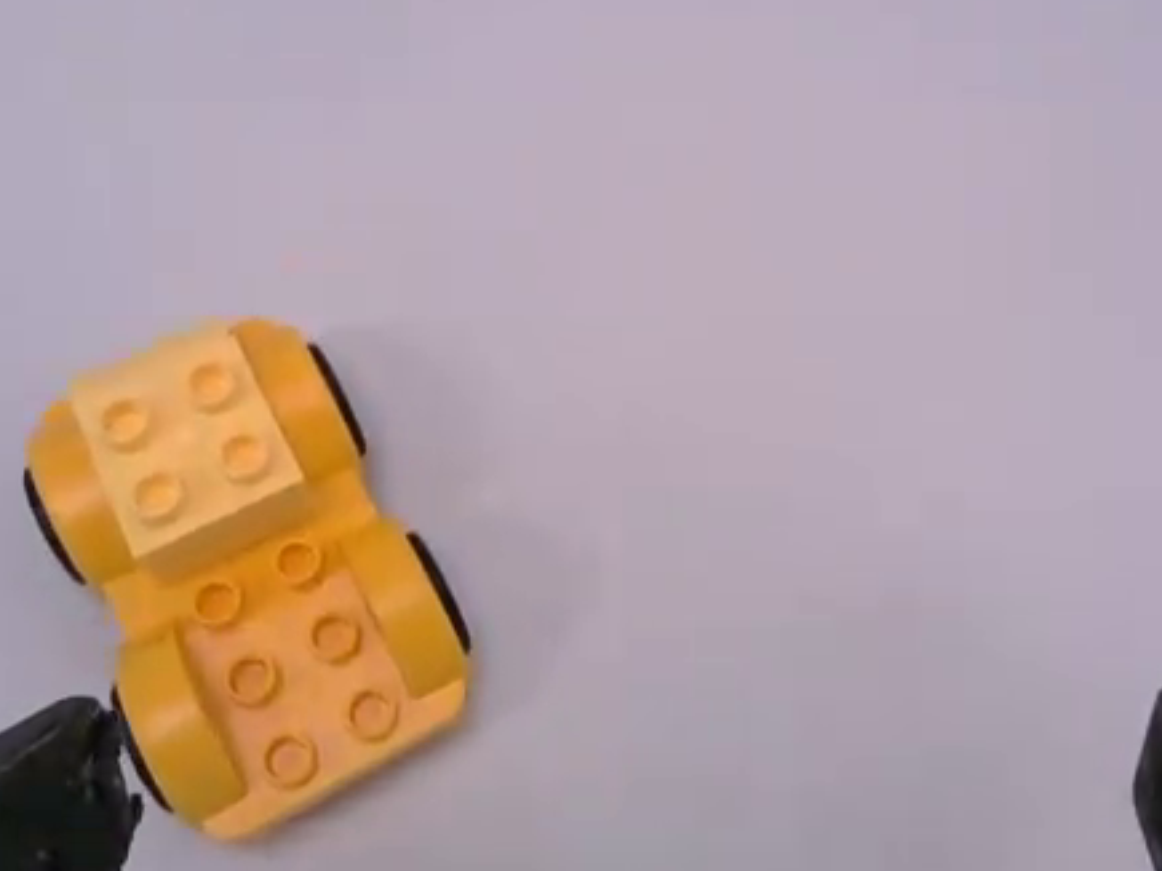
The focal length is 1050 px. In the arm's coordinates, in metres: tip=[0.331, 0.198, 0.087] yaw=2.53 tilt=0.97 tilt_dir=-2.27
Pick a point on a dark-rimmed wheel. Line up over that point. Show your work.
Dark-rimmed wheel: at (436, 573)
Where the gripper would land: (560, 860)
Offset right in the image ≈ -0.026 m
Offset up in the image ≈ 0.048 m
Image right, in the arm's axes = (cos(yaw), sin(yaw)) = (cos(2.53), sin(2.53)) = (-0.819, 0.574)
Image up, in the arm's axes = (-sin(yaw), cos(yaw)) = (-0.574, -0.819)
Move = offset right * image right + offset up * image up = -0.026 * (-0.819, 0.574) + 0.048 * (-0.574, -0.819) = (-0.006, -0.054) m
Goal = tip + move = (0.331, 0.198) + (-0.006, -0.054) = (0.325, 0.144) m
Distance to move = sqrt((-0.006)^2 + (-0.054)^2) = 0.054 m
Lined up to begin with (within 0.02 m)? 0.054 >= 0.02, so no
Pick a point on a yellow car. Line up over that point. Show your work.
Yellow car: at (292, 653)
Where the gripper would land: (560, 860)
Offset right in the image ≈ -0.051 m
Offset up in the image ≈ 0.033 m
Image right, in the arm's axes = (cos(yaw), sin(yaw)) = (cos(2.53), sin(2.53)) = (-0.819, 0.574)
Image up, in the arm's axes = (-sin(yaw), cos(yaw)) = (-0.574, -0.819)
Move = offset right * image right + offset up * image up = -0.051 * (-0.819, 0.574) + 0.033 * (-0.574, -0.819) = (0.023, -0.056) m
Goal = tip + move = (0.331, 0.198) + (0.023, -0.056) = (0.354, 0.142) m
Distance to move = sqrt(0.023^2 + (-0.056)^2) = 0.061 m
Lined up to begin with (within 0.02 m)? 0.061 >= 0.02, so no
